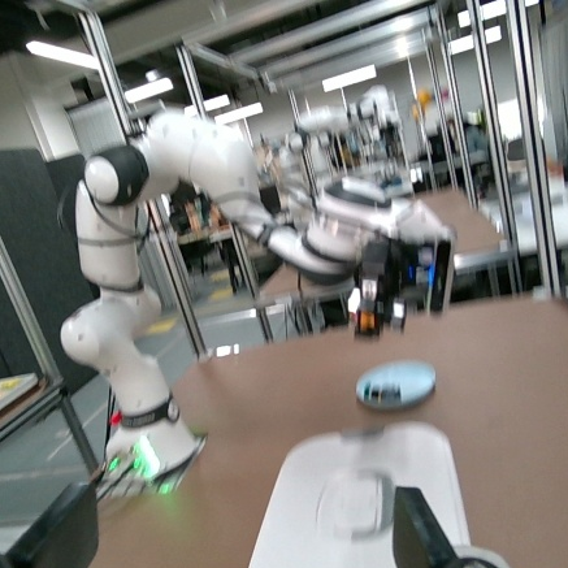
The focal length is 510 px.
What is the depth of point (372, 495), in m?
0.61
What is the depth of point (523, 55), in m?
1.31
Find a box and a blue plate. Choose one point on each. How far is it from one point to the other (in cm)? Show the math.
Box: at (365, 514), depth ≈ 58.2 cm
Blue plate: at (397, 382), depth ≈ 116.7 cm
Difference in the image plane ≈ 18.3 cm
Depth difference = 116.7 − 58.2 = 58.5 cm
Distance = √(difference in the image plane² + depth difference²) = √(18.3² + 58.5²) = 61.3 cm
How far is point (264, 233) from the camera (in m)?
0.73
